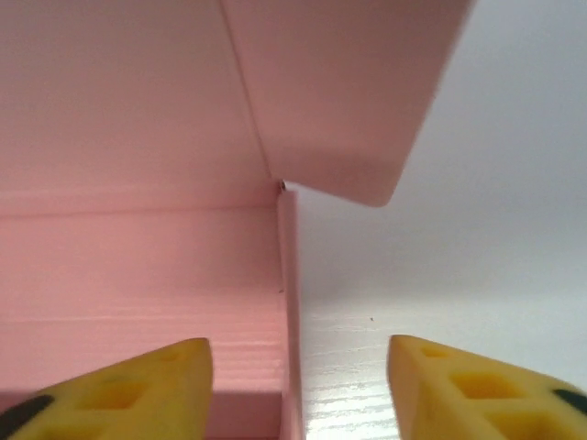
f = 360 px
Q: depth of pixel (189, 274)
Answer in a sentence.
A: Seen from the camera, pixel (189, 274) lies at a depth of 6.0 inches.
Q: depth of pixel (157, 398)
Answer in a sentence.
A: Seen from the camera, pixel (157, 398) lies at a depth of 2.5 inches.
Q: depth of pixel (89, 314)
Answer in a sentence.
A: Seen from the camera, pixel (89, 314) lies at a depth of 6.0 inches.
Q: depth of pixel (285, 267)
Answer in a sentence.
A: Seen from the camera, pixel (285, 267) lies at a depth of 5.9 inches.
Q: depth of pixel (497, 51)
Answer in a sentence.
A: Seen from the camera, pixel (497, 51) lies at a depth of 5.9 inches.
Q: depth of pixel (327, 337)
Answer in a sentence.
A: Seen from the camera, pixel (327, 337) lies at a depth of 5.8 inches.
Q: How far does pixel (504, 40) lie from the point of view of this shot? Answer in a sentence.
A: The distance from the camera to pixel (504, 40) is 5.9 inches.
